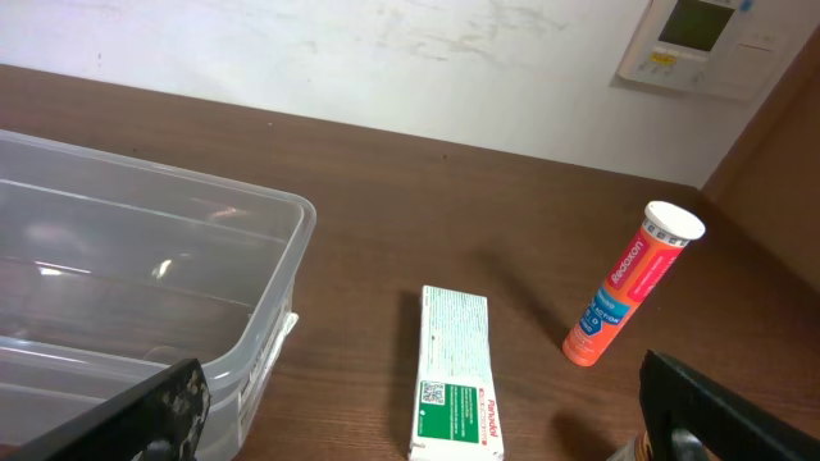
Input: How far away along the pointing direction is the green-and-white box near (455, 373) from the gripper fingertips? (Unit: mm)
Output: 123
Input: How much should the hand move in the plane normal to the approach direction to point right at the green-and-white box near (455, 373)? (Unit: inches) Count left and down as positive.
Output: -1.2, 4.5
